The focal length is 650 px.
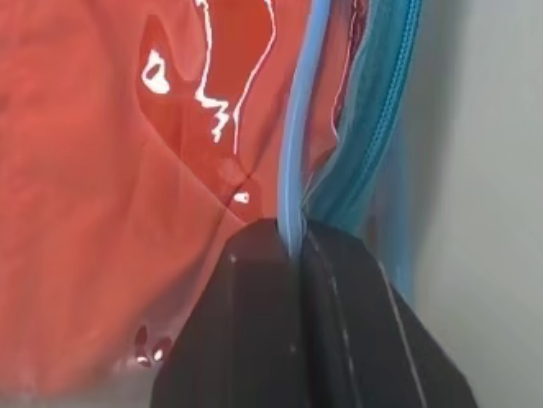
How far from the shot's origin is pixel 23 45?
14.0cm

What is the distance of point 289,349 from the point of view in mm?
64

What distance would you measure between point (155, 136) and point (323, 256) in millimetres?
54

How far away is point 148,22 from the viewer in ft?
0.410

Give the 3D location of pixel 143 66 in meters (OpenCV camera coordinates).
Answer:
(-0.025, -0.026, 0.123)

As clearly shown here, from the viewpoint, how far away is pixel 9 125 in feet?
0.457

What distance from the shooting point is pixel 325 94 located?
3.76 inches

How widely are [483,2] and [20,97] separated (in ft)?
0.323

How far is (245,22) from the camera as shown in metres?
0.114

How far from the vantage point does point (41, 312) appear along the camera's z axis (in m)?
0.125

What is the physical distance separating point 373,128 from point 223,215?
0.028 metres

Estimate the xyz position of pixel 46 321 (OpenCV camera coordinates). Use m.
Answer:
(-0.043, 0.023, 0.123)

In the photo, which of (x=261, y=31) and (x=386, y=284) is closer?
(x=386, y=284)

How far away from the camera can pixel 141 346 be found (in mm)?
116

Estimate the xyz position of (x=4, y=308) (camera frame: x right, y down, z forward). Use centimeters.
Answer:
(-5.5, 2.2, 13.0)

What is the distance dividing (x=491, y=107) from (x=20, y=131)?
9.7 cm

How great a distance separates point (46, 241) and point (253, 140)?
0.051 meters

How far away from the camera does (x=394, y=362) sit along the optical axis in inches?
2.54

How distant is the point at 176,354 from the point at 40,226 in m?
0.074
